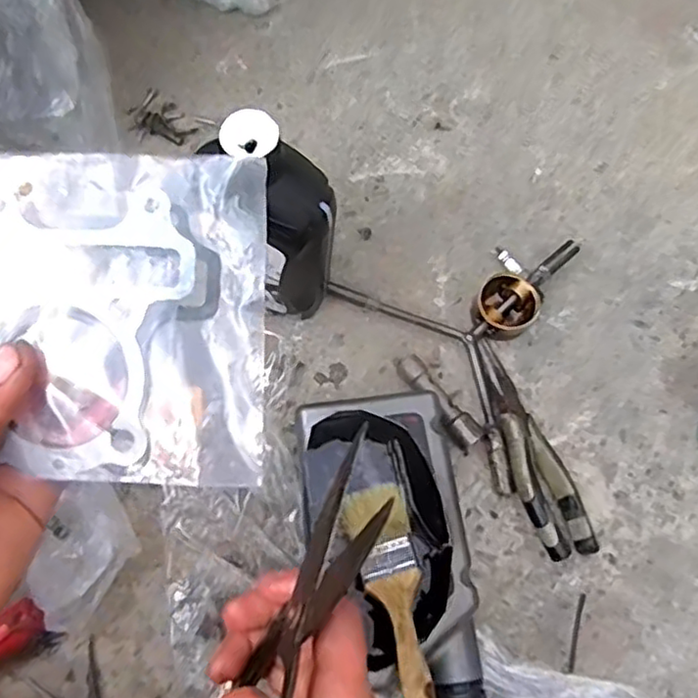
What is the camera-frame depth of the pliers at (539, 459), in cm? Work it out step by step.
Edges: (479, 345), (597, 553)
Real size across the view ≈ 19.6 cm
Size in the image = √((597 − 479)² + (553 − 345)²) = 239 px
Focal length ≈ 670 px
Depth = focal length × real size / size in the image = 670 × 19.6 / 239 = 54.9 cm
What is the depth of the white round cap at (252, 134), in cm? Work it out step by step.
Edges: (217, 134), (280, 134)
Real size across the view ≈ 3.9 cm
Size in the image = 280 − 217 = 63 px
Depth = focal length × real size / size in the image = 670 × 3.9 / 63 = 41.5 cm
